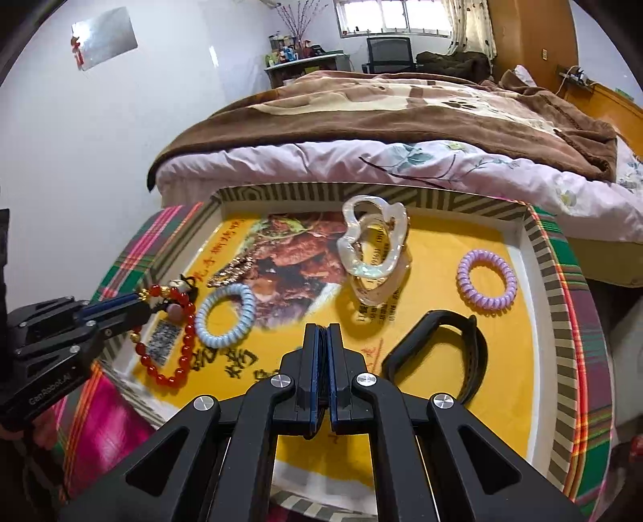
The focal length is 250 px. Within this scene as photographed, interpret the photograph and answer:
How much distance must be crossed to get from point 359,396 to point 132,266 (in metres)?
0.332

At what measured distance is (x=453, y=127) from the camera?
1.583 ft

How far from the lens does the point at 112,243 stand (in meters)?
0.975

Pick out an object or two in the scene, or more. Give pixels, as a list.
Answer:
- yellow-lined tray (561, 321)
- blue coil hair tie (225, 309)
- black band (438, 353)

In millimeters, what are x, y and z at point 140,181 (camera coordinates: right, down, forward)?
(-1019, -500, 1072)

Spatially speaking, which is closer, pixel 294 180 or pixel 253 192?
pixel 253 192

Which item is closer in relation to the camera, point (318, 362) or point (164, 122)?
point (318, 362)

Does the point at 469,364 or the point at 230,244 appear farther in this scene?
the point at 230,244

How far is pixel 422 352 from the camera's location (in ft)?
0.441

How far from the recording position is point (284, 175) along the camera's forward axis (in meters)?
0.517

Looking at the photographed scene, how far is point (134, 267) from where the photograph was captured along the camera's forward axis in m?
0.262

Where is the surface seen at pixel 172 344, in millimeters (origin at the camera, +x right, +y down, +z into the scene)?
(-121, 62, 171)

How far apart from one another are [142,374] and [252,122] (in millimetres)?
746

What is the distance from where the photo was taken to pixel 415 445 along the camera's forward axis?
45mm

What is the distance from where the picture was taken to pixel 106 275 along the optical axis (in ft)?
0.879

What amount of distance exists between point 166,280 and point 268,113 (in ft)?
2.305

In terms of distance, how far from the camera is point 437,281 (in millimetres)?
165

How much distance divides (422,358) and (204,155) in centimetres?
68.2
